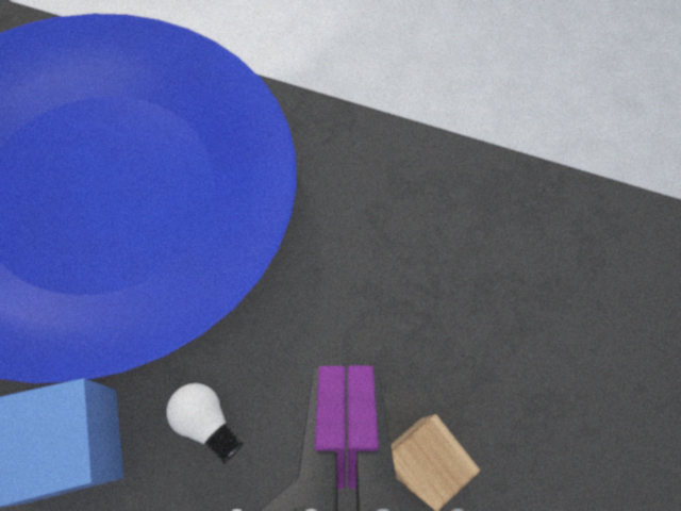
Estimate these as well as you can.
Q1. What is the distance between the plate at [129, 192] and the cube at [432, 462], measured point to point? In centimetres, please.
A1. 22.8cm

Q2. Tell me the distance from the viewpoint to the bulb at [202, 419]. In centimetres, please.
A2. 24.3cm

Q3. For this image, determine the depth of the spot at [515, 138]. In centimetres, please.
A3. 115.9cm

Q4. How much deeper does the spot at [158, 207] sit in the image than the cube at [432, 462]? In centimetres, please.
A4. 6.6cm

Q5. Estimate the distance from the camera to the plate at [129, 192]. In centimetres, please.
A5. 30.4cm

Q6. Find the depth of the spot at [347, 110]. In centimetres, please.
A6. 34.5cm

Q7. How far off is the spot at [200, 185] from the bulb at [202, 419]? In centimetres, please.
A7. 14.1cm

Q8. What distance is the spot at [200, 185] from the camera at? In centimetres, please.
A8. 31.0cm

